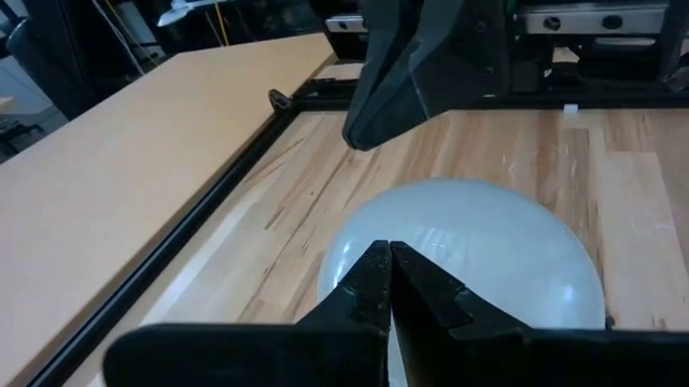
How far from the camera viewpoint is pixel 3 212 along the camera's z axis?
654 mm

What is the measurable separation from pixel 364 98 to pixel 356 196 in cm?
26.9

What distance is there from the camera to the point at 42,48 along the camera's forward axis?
52.32 inches

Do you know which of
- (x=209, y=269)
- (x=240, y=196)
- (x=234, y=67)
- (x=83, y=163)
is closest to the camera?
(x=209, y=269)

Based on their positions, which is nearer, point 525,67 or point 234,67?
point 525,67

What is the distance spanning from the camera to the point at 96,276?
0.441m

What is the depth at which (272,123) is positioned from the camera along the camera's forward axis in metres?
0.591

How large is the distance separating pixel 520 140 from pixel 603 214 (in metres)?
0.133

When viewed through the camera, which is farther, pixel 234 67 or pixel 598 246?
pixel 234 67

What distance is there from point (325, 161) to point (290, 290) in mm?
203

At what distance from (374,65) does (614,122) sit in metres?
0.374

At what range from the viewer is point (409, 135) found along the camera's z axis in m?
0.478

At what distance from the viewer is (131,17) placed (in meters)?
3.327

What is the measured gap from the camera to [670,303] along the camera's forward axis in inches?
9.71

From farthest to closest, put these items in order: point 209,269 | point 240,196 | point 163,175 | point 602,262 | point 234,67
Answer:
point 234,67
point 163,175
point 240,196
point 209,269
point 602,262

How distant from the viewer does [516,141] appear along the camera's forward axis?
413mm

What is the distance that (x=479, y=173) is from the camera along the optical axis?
1.282 ft

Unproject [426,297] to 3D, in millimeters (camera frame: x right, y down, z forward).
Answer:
(15, 19, 68)

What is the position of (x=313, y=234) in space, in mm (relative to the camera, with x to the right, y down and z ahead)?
(-38, 42, 391)

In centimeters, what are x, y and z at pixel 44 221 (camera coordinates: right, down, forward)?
(-51.2, 4.1, 58.2)

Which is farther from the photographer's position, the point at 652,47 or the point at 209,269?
the point at 209,269

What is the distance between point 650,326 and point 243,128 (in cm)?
60.2

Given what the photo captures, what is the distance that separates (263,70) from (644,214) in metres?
0.780
